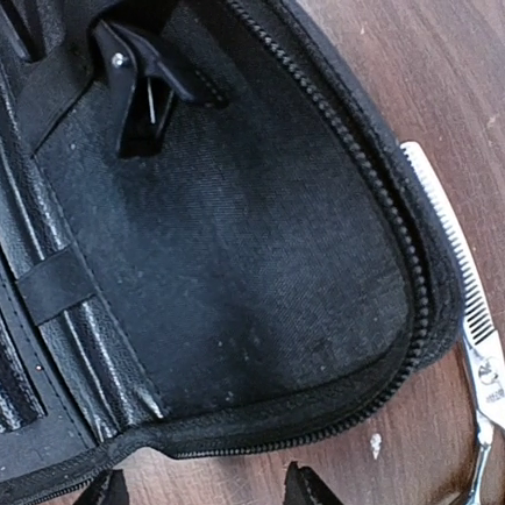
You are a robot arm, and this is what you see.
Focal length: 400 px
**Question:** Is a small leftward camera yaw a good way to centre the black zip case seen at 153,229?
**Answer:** yes

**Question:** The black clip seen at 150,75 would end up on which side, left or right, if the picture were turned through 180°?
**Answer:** right

